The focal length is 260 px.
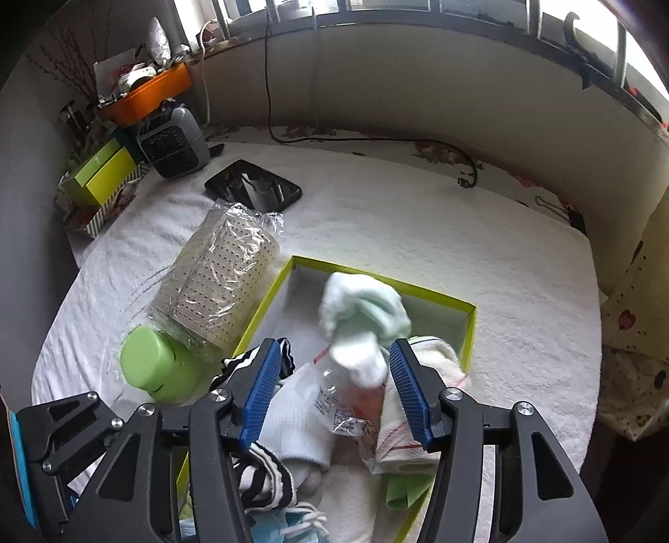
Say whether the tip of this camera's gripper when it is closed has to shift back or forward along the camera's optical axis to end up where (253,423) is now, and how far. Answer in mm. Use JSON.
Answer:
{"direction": "back", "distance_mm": 56}

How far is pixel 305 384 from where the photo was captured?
14.3 centimetres

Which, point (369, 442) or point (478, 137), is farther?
point (478, 137)

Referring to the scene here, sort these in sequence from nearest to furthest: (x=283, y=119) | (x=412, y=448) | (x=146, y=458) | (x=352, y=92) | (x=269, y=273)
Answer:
(x=146, y=458)
(x=412, y=448)
(x=269, y=273)
(x=352, y=92)
(x=283, y=119)

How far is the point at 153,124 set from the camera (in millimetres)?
286

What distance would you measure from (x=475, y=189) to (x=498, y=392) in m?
0.242

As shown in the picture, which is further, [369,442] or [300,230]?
[300,230]

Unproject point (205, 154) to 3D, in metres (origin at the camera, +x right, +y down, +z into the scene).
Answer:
(-0.223, -0.220, 0.371)

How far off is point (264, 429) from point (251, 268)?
0.400ft

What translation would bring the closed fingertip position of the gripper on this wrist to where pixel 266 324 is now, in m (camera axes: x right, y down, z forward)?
(-0.053, -0.002, 0.065)

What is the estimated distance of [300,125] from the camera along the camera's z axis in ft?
1.399

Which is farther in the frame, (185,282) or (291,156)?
(291,156)

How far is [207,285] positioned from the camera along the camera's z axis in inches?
6.80

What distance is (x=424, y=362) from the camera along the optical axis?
12.2 cm

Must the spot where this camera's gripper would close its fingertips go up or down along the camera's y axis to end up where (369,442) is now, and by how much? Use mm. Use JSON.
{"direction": "down", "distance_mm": 54}

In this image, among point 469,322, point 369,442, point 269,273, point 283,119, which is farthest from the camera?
point 283,119

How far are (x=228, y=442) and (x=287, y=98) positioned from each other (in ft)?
1.706

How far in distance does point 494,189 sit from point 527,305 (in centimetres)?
17.1

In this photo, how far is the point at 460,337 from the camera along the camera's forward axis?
171 mm

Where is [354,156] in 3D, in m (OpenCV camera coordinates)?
(0.031, -0.179, 0.339)

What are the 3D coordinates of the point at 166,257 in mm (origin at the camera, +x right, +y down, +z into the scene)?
(-214, -30, 281)

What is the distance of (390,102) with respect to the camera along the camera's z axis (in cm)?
32.5

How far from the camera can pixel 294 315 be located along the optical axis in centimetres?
21.3

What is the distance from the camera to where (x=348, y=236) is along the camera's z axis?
0.842 ft

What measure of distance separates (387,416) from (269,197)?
0.881ft

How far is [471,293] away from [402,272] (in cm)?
6.7

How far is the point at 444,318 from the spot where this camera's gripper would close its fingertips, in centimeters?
9.9
